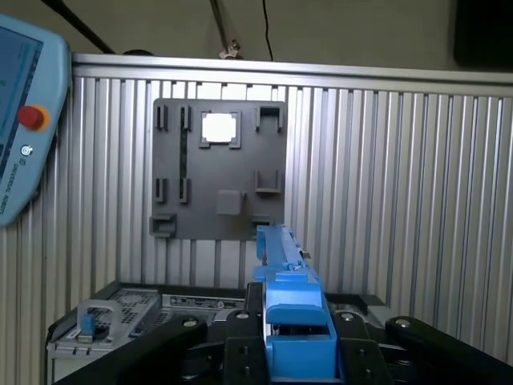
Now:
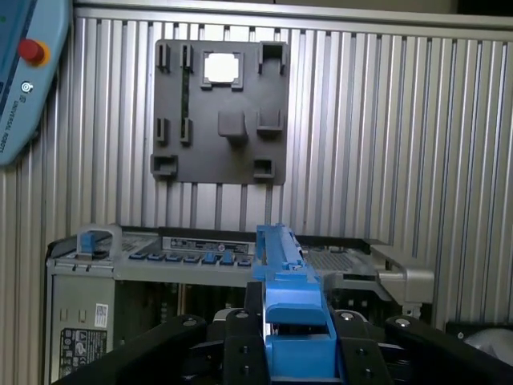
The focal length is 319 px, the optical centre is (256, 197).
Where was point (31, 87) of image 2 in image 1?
[31, 150]
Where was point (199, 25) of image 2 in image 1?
[197, 82]
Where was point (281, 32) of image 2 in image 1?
[279, 89]
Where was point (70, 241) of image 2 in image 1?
[71, 317]
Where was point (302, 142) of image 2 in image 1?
[300, 198]
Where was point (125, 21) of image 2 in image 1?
[123, 79]
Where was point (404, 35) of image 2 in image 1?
[400, 92]
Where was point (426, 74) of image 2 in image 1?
[422, 130]
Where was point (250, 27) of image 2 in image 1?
[247, 85]
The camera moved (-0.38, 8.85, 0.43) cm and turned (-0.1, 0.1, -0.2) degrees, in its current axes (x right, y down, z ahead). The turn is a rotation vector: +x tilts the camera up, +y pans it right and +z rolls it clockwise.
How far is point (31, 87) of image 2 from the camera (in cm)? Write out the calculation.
Match in image 1: (31, 150)
Lens distortion: small
Without the rotation = (31, 150) rotated by (0.1, -0.1, 0.2) degrees = (30, 149)
Shift in y = 149 - 87 = 62 px
Pixels from centre = 149 - 197 = -48 px
Depth = (focal length * move down - pixels from centre * move ahead) / shift = (319 * 8.85 - (-48) * 0.43) / 62 = (2823.15 - (-20.64)) / 62 = 2843.79 / 62 = 45.9 cm
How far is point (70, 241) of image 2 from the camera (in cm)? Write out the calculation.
Match in image 1: (71, 317)
Lens distortion: small
Without the rotation = (71, 317) rotated by (0.1, -0.1, 0.2) degrees = (70, 316)
Shift in y = 316 - 241 = 75 px
Pixels from centre = 316 - 197 = 119 px
Depth = (focal length * move down - pixels from centre * move ahead) / shift = (319 * 8.85 - 119 * 0.43) / 75 = (2823.15 - 51.17) / 75 = 2771.98 / 75 = 37.0 cm
